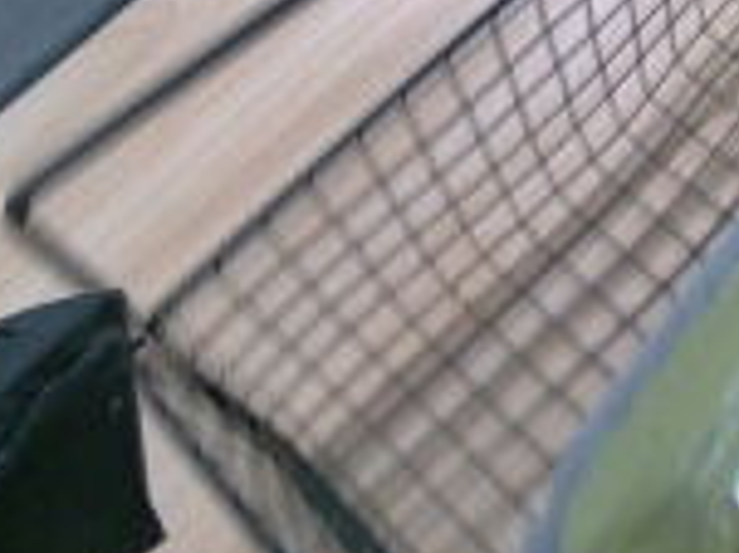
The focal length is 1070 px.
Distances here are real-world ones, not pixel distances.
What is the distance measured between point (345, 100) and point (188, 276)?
0.075 meters

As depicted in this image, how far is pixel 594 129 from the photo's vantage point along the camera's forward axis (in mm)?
291

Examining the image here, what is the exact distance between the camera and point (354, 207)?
0.308 meters

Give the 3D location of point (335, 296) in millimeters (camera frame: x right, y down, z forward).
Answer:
(-9, 5, 296)

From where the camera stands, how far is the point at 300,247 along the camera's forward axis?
30.9cm

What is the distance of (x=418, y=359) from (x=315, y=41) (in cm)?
12.6

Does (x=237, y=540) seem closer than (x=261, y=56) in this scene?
Yes

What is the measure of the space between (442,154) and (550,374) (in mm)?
78

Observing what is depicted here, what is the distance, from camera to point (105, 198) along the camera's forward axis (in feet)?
1.146

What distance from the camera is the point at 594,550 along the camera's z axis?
7.83 inches

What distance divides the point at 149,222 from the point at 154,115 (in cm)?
4.3

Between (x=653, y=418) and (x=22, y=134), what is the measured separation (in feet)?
0.834

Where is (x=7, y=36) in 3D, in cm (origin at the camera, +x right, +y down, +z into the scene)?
(-45.5, -30.6, 141.3)

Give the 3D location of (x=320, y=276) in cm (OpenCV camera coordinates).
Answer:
(-1.3, 0.0, 30.1)

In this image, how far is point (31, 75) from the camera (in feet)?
4.465

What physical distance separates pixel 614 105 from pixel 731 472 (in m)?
0.133

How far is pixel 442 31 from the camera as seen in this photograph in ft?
1.092

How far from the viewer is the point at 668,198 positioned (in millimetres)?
273

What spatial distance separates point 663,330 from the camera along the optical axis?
23.7 cm

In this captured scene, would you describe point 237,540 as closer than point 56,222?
Yes
